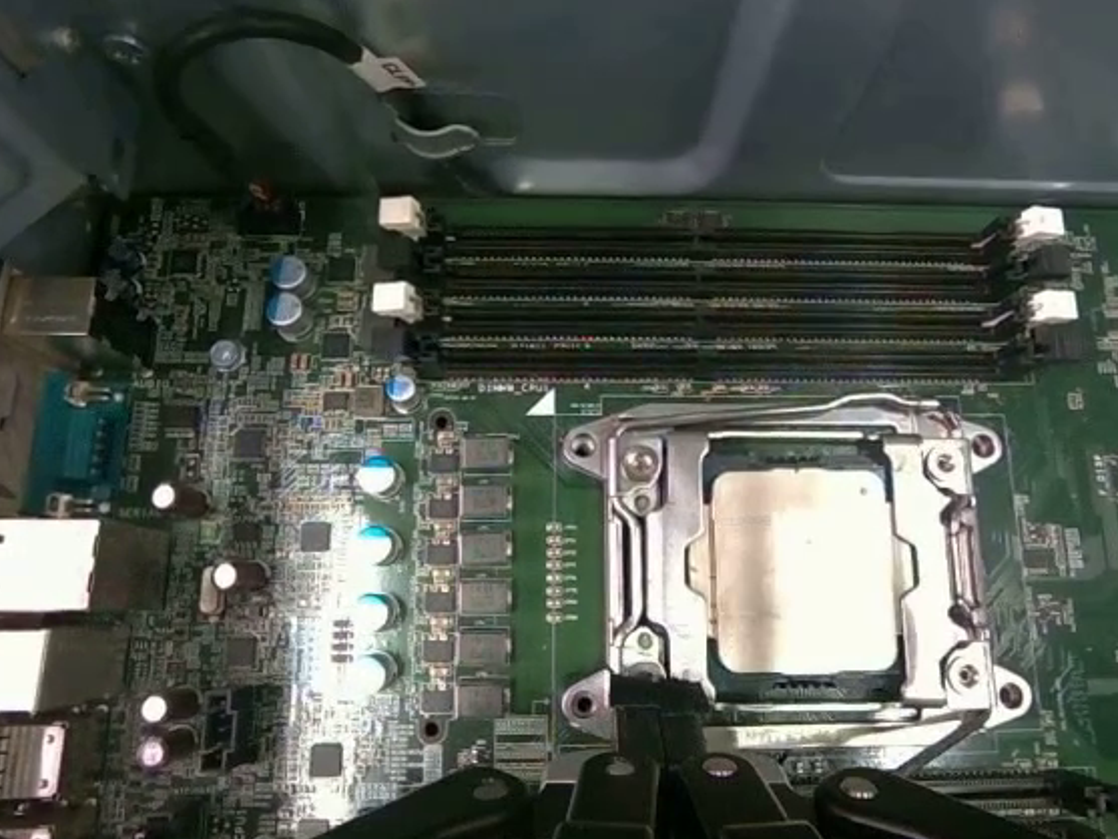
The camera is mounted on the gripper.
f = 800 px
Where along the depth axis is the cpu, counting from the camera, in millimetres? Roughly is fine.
172 millimeters
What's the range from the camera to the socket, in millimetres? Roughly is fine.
176 millimeters
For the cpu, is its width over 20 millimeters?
Yes
